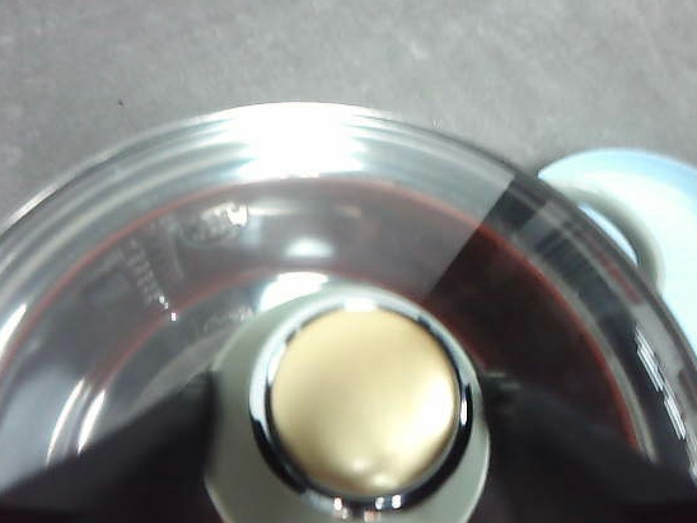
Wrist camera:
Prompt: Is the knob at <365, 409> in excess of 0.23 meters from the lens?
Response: no

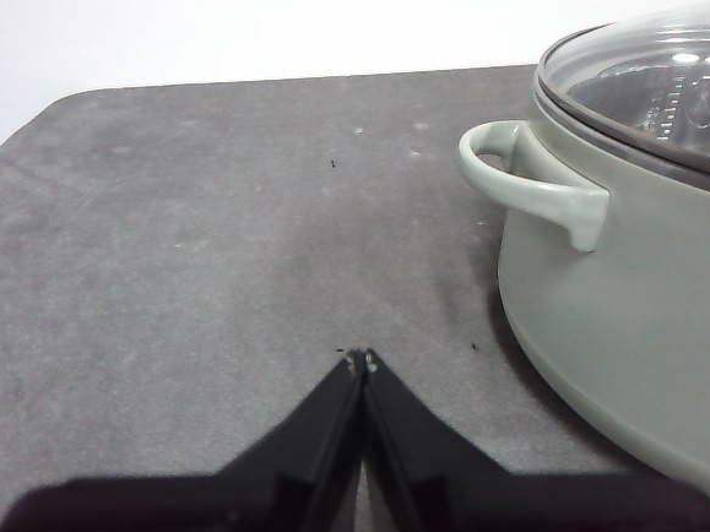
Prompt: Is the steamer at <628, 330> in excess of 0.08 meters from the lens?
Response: yes

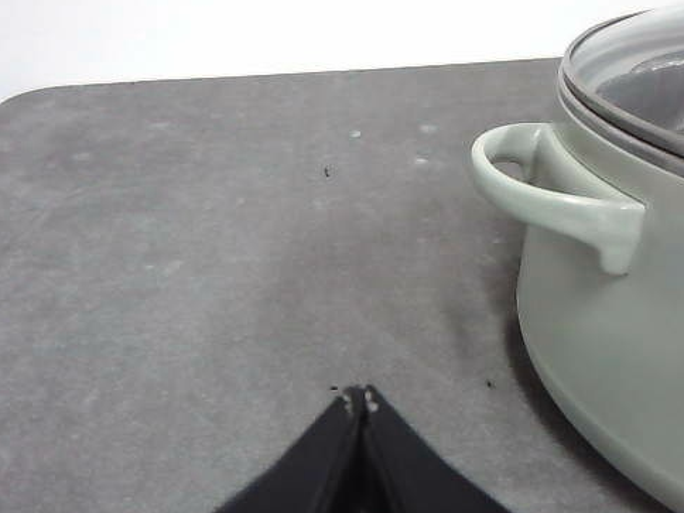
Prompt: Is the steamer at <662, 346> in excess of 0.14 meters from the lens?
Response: yes

